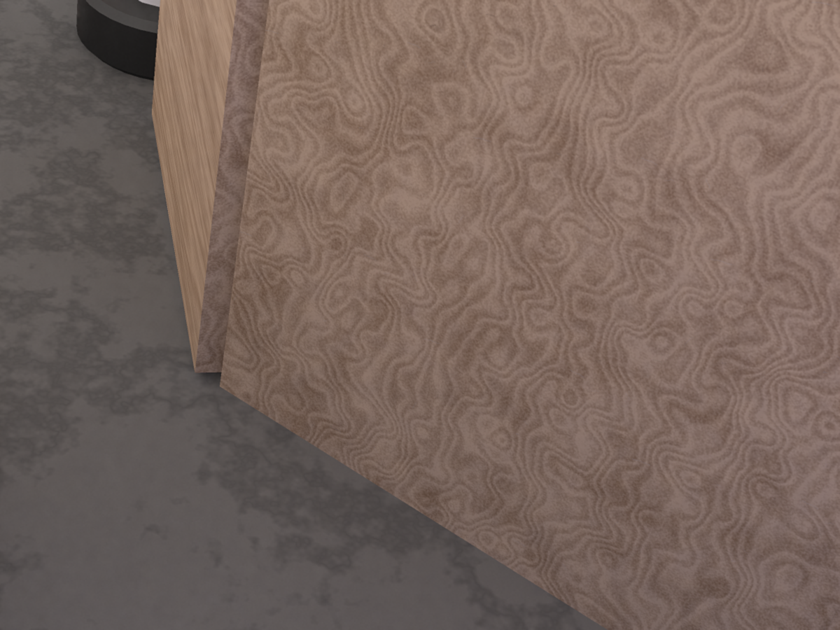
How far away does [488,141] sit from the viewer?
45.3cm

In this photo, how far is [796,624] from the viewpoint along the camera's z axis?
1.553ft

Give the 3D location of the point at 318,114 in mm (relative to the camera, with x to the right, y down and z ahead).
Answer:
(-35, -69, 488)

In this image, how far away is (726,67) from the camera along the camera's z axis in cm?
39.5

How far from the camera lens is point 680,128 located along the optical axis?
1.352 ft

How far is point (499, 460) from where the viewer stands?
20.32 inches

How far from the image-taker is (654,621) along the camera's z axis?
0.510m

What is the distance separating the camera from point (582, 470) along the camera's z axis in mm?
495

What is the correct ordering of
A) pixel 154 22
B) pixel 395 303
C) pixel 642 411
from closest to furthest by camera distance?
pixel 642 411, pixel 395 303, pixel 154 22

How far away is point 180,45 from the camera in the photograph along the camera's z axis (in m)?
0.618

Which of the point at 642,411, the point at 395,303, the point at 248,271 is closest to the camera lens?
the point at 642,411

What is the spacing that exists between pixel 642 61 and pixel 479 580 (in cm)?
21.6

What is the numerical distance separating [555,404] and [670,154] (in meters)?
0.109

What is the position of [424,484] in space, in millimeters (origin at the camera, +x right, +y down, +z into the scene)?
(2, 65, 545)

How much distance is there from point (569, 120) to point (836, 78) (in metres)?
0.085

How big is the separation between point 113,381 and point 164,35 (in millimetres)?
188

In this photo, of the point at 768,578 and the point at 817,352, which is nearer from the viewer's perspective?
the point at 817,352

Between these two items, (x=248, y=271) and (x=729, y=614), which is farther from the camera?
(x=248, y=271)

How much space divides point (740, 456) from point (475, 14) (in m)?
0.163

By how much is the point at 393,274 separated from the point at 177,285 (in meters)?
0.163

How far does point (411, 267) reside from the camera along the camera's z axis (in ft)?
1.629

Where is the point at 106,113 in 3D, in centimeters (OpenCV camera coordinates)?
(-16.1, -10.3, 72.7)

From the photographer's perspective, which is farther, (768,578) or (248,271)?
(248,271)
